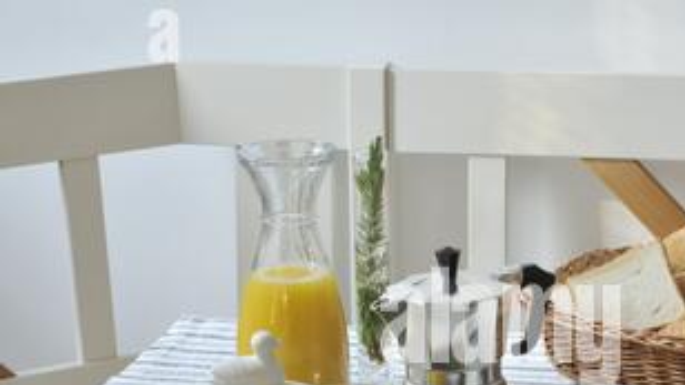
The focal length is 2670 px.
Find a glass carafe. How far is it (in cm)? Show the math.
Location: (294, 265)
Edges: (279, 141), (308, 383)
Size in the image = sqrt((308 - 279)^2 + (383 - 141)^2) = 244 px
True size: about 19.1 cm
Distance = focal length * true size / size in the image = 2670 * 19.1 / 244 = 209.0 cm
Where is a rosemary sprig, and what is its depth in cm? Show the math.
Location: (372, 248)
Edges: (372, 141), (372, 359)
Size in the image = 359 - 141 = 218 px
True size: about 17.8 cm
Distance = focal length * true size / size in the image = 2670 * 17.8 / 218 = 218.0 cm
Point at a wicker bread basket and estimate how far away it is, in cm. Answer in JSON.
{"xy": [681, 361], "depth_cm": 209.2}
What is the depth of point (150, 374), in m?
2.279
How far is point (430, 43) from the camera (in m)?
2.835
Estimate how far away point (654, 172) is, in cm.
280.7
